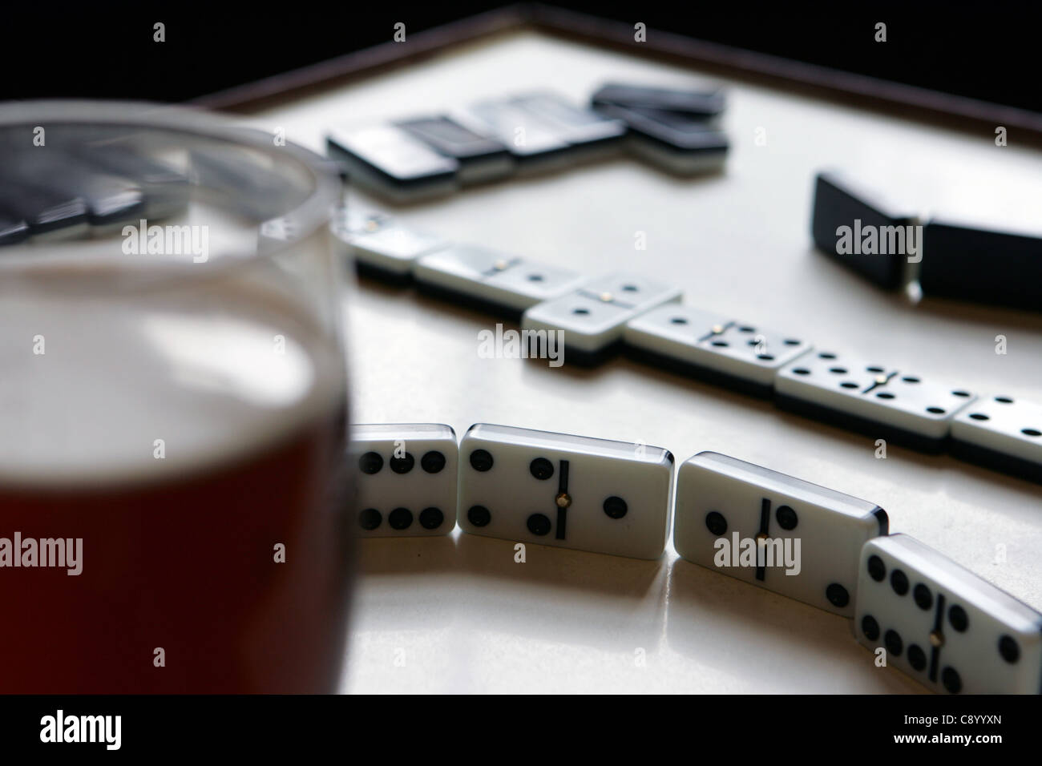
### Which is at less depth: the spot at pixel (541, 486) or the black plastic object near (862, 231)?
The spot at pixel (541, 486).

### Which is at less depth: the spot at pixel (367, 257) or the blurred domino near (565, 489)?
The blurred domino near (565, 489).

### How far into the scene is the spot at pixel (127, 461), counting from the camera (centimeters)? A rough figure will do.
28 centimeters.

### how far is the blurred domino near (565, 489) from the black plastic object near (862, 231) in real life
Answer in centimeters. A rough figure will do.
20 centimeters.

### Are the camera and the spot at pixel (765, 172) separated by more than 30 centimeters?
Yes.

